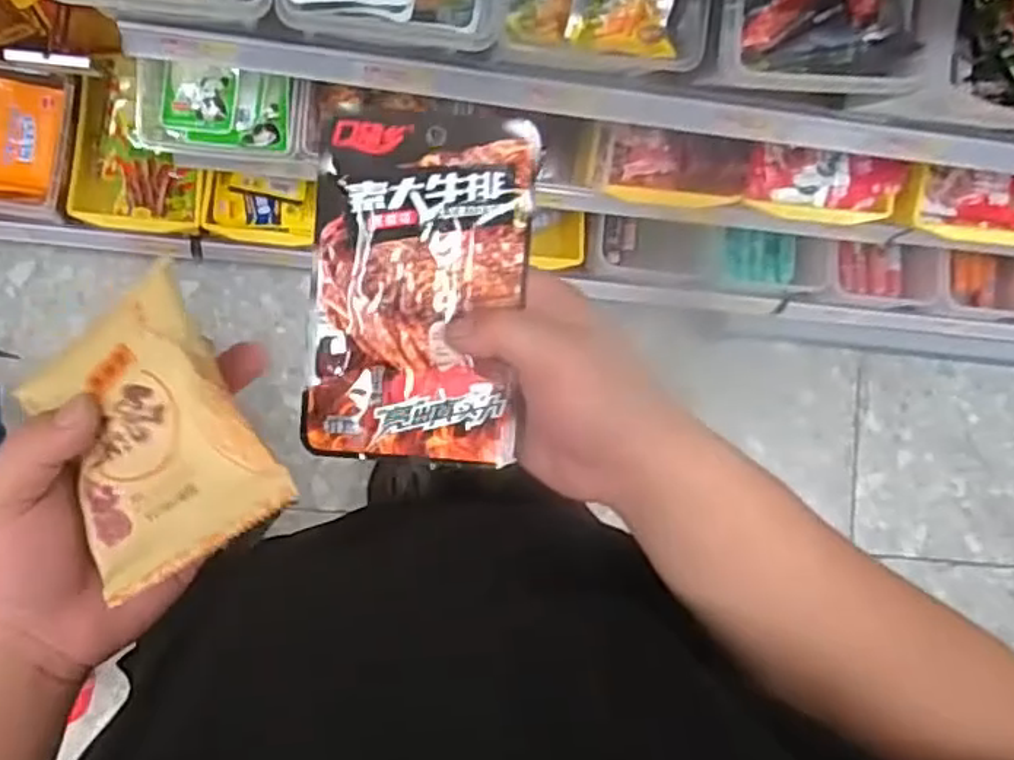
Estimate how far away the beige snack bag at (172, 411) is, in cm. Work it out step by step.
Endpoints: (86, 329), (214, 554)
True size ≈ 10.1 cm
Apparent size = √((214 − 86)² + (554 − 329)²) = 259 px
Focal length ≈ 830 px
Distance = focal length × true size ÷ apparent size = 830 × 10.1 ÷ 259 = 32.4 cm
